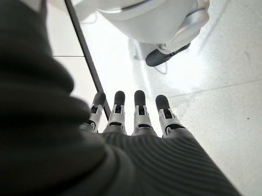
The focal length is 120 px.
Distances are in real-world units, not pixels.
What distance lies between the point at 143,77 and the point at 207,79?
266 millimetres

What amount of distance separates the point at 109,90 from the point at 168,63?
328 mm

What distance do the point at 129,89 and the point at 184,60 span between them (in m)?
0.282

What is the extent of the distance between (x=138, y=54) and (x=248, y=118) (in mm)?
530

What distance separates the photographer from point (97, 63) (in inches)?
26.06

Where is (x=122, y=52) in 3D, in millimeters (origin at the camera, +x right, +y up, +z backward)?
(8, 233, -607)

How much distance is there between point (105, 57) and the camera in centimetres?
64.0

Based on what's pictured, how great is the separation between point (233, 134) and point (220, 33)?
0.419m

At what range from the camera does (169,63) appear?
1.791 feet

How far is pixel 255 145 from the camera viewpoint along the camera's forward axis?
0.485m

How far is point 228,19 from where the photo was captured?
450mm

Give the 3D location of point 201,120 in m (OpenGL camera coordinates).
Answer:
(0.366, -0.101, -0.552)

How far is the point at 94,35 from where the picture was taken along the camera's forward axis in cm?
62.5

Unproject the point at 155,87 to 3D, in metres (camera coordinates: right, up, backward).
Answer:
(0.169, 0.056, -0.596)

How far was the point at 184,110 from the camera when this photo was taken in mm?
571

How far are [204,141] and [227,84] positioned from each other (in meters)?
0.273

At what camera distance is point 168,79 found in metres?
0.563

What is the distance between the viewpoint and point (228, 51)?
0.459 m
